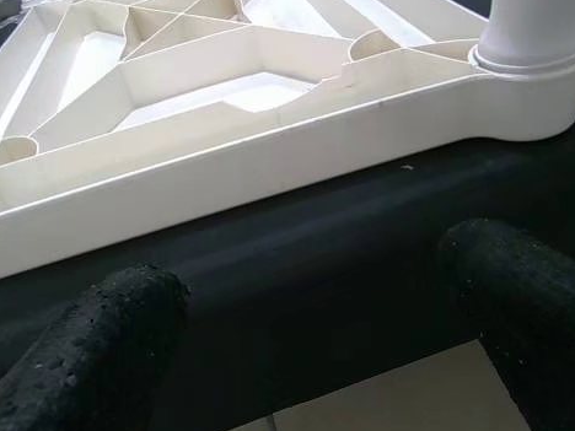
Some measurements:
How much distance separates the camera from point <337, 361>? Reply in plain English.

Somewhere near 24.5 cm.

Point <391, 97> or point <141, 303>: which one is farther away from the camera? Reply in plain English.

I'd go with point <391, 97>.

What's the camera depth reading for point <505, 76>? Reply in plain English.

Approximately 21.4 cm.

